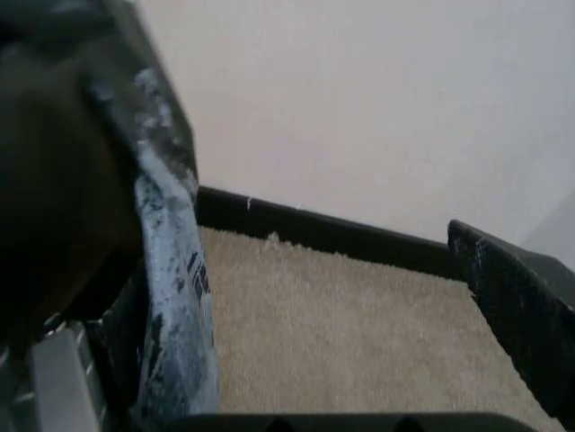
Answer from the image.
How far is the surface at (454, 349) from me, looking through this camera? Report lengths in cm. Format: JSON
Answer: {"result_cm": 42.3}
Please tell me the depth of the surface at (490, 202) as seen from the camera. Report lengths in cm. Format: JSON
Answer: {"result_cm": 47.2}
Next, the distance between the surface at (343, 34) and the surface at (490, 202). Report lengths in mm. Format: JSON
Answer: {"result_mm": 326}
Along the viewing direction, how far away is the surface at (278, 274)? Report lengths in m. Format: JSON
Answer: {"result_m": 0.437}
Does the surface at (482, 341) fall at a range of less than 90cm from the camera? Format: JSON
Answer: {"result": true}
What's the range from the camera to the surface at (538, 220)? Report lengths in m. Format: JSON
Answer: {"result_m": 0.491}
